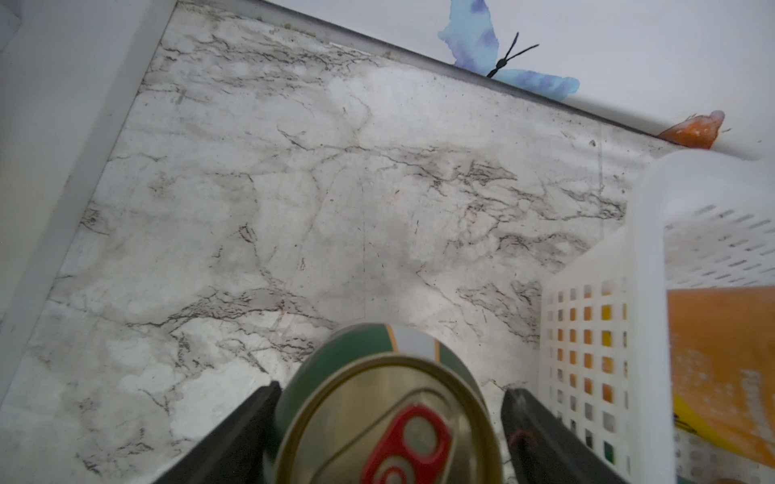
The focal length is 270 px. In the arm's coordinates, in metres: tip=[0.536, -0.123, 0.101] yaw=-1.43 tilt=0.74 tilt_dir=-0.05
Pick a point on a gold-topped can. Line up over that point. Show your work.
Gold-topped can: pixel (378, 436)
Spot straight below the gripper: (391, 400)
Error right in the image ≈ -0.009 m
Error up in the image ≈ 0.001 m
Image right, in the arm's axes = (cos(yaw), sin(yaw)) = (cos(-1.43), sin(-1.43)) = (0.140, -0.990)
Image up, in the arm's axes = (-sin(yaw), cos(yaw)) = (0.990, 0.140)
Move = error right × image right + error up × image up = -0.009 × (0.140, -0.990) + 0.001 × (0.990, 0.140) = (0.000, 0.009) m
Goal = tip + move = (0.536, -0.123) + (0.000, 0.009) = (0.536, -0.114) m
Distance to move = √(0.000² + 0.009²) = 0.009 m
Lined up before moving (within 0.02 m)? 0.009 < 0.02, so yes
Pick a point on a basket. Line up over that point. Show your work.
Basket: pixel (650, 293)
Spot straight below the gripper: (391, 400)
Error right in the image ≈ 0.081 m
Error up in the image ≈ 0.033 m
Image right, in the arm's axes = (cos(yaw), sin(yaw)) = (cos(-1.43), sin(-1.43)) = (0.140, -0.990)
Image up, in the arm's axes = (-sin(yaw), cos(yaw)) = (0.990, 0.140)
Move = error right × image right + error up × image up = 0.081 × (0.140, -0.990) + 0.033 × (0.990, 0.140) = (0.044, -0.076) m
Goal = tip + move = (0.536, -0.123) + (0.044, -0.076) = (0.580, -0.199) m
Distance to move = √(0.044² + (-0.076)²) = 0.088 m
Lined up before moving (within 0.02 m)? 0.088 ≥ 0.02, so no
